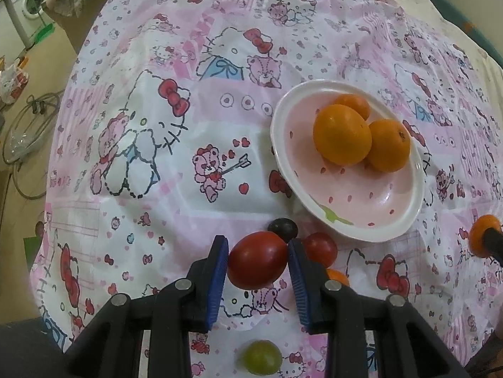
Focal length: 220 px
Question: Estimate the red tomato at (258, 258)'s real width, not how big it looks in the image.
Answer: 3.8 centimetres.

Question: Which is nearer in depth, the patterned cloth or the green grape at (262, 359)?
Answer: The green grape.

